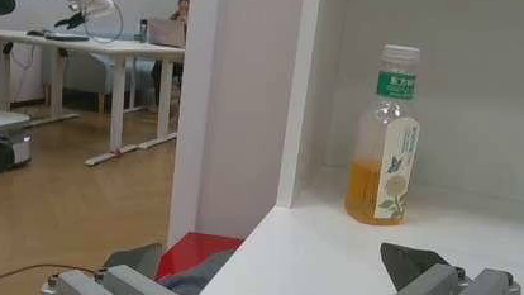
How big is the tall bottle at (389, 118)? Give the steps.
Physical span ≈ 20.1 cm
Edge pixels: (371, 223), (403, 46)
Apparent span = √((403 − 371)² + (223 − 46)²) = 180 px
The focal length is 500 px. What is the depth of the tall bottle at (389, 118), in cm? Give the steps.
Distance = focal length × physical span ÷ apparent span = 500 × 20.1 ÷ 180 = 55.8 cm
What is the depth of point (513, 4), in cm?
69.2
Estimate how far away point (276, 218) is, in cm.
56.1
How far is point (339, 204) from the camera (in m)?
0.63
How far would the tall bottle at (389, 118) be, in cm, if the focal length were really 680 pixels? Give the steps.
Distance = focal length × physical span ÷ apparent span = 680 × 20.1 ÷ 180 = 75.9 cm
